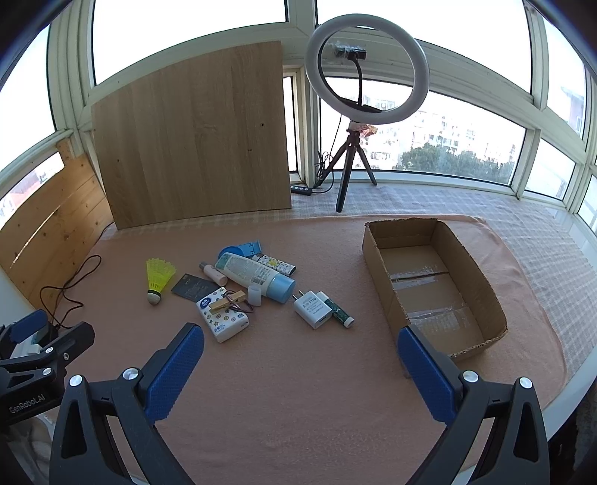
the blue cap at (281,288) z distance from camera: 13.7 in
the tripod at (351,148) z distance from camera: 19.3 in
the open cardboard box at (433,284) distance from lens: 14.1 in
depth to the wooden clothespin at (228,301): 12.4 in
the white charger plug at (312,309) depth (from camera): 12.7 in
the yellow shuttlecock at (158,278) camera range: 14.3 in
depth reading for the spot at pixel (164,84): 13.9 in
